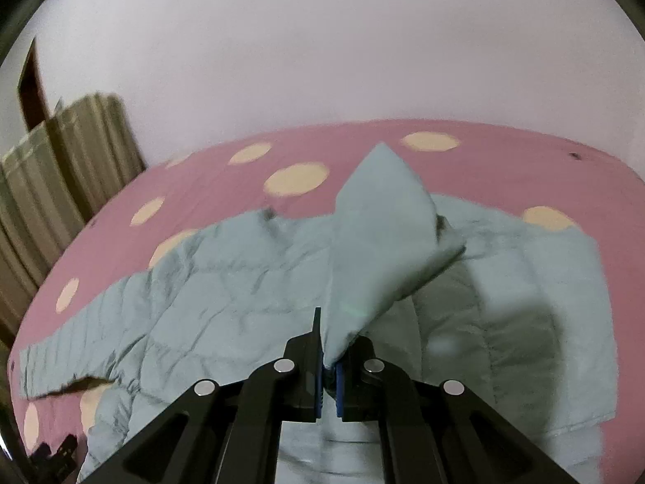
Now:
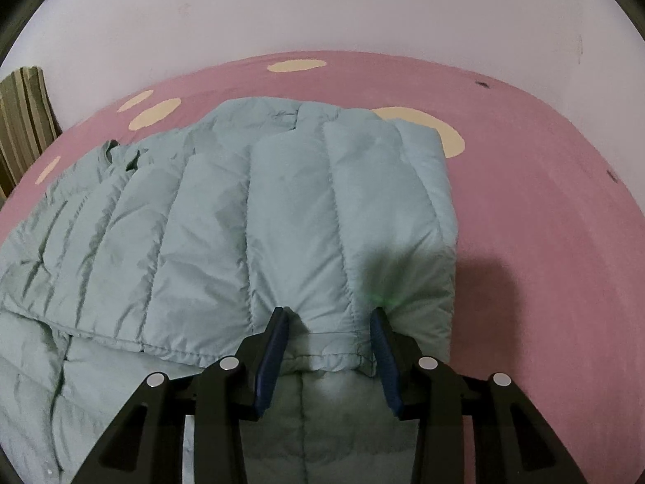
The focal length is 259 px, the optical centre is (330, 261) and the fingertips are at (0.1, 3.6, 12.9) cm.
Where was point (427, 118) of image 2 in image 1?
[565, 220]
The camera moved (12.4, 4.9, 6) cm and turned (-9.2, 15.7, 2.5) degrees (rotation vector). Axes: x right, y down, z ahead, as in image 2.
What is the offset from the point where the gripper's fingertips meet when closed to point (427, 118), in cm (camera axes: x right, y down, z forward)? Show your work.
In image 1: (565, 220)
Lens distortion: too large to triangulate
Depth by eye ~ 24.9 cm
Right of the camera ~ 11.1 cm
Down from the camera ~ -16.4 cm
Offset = (right, down, depth) - fingertips = (11.1, -16.4, 24.9) - (0.1, 3.6, 12.9) = (11.0, -20.0, 12.0) cm
Would the fingertips close on that exact spot? no
